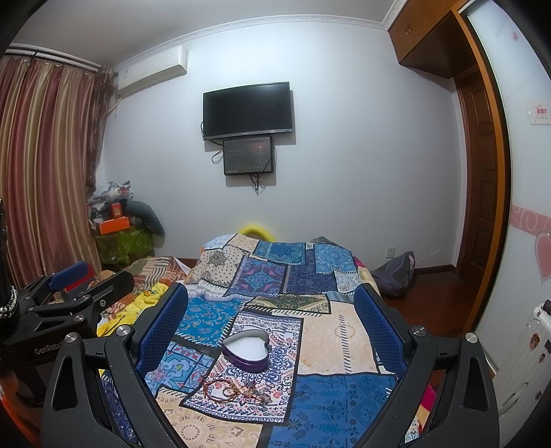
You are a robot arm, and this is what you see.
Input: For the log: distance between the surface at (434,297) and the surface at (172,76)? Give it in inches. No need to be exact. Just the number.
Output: 124
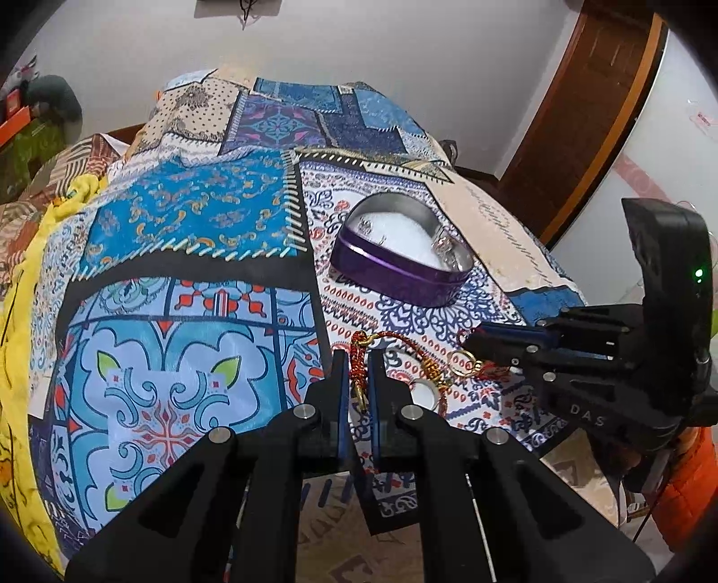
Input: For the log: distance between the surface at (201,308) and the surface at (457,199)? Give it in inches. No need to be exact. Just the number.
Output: 14
